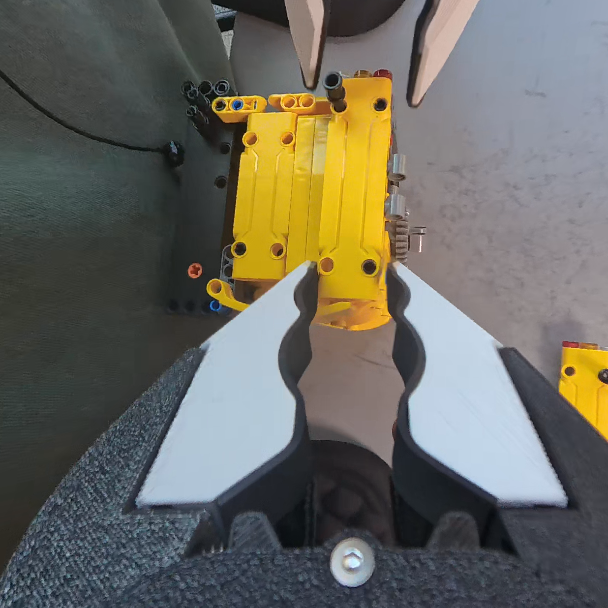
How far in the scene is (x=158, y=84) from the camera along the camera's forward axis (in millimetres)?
196

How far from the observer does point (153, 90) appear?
7.55 inches

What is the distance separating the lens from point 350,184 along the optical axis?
150mm

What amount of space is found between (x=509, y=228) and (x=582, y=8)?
14.0 cm

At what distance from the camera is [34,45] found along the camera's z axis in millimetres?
138

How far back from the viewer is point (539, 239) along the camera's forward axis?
20.5 cm

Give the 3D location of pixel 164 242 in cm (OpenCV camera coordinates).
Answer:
(-5.9, -2.8, 18.8)

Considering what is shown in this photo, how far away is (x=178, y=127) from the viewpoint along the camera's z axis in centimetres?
20.3

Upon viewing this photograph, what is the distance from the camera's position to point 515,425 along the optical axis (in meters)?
0.070

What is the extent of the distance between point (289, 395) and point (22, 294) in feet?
0.319

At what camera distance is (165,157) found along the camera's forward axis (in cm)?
19.2

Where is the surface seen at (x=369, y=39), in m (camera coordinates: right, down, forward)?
(0.045, -0.171, 0.252)

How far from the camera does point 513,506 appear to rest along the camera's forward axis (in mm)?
58

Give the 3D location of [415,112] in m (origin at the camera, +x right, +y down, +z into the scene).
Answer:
(0.072, -0.119, 0.236)
